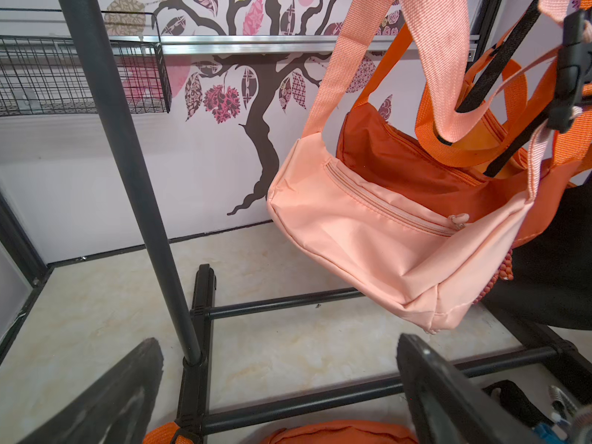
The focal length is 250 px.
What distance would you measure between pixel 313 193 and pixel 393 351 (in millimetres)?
290

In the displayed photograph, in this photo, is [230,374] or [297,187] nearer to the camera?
[297,187]

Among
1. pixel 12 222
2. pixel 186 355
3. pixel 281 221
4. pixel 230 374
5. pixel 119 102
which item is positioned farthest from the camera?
pixel 12 222

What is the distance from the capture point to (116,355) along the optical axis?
0.39 meters

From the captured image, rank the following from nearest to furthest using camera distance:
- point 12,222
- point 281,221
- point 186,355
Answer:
point 281,221
point 186,355
point 12,222

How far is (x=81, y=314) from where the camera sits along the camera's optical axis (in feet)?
1.45

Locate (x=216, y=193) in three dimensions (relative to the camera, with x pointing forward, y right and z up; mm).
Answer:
(658, -218, 73)

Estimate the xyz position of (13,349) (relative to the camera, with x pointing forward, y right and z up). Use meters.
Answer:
(0.383, -0.473, -0.201)

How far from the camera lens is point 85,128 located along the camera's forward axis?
466mm

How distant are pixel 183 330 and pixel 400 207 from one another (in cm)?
31.0

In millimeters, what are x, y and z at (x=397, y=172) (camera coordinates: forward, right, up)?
(352, 137, 64)

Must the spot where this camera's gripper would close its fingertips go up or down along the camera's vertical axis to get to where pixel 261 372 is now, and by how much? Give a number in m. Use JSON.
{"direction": "down", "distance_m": 0.173}

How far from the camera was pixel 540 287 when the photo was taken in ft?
1.06

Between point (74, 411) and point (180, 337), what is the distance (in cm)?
29.9

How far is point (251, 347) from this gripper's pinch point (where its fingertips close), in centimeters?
36.6

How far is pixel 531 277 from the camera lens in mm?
325

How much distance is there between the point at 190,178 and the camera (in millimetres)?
609

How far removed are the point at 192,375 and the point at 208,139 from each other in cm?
46.5

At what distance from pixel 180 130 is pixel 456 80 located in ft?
1.77

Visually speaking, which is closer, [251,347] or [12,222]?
[251,347]

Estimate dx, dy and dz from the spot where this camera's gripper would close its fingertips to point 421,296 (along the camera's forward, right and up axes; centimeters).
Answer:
(11.2, 10.7, -0.8)

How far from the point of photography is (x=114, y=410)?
68mm

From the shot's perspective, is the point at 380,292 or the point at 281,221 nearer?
the point at 380,292

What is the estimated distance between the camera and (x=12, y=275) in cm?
47.7

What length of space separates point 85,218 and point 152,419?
1.465 ft

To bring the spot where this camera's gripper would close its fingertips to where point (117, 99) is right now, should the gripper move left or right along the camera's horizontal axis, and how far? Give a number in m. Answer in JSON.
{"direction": "left", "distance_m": 0.127}

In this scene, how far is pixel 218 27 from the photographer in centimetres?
48.4
